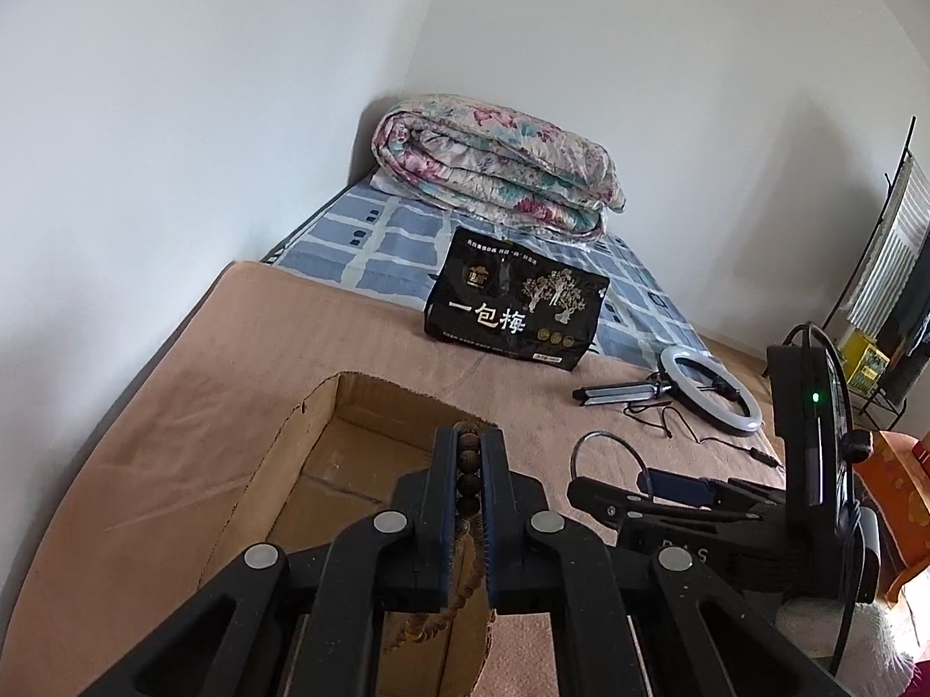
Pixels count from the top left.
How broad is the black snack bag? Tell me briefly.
Around 5.8 in, I'd say.
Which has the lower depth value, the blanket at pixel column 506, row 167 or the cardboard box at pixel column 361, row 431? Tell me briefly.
That's the cardboard box.
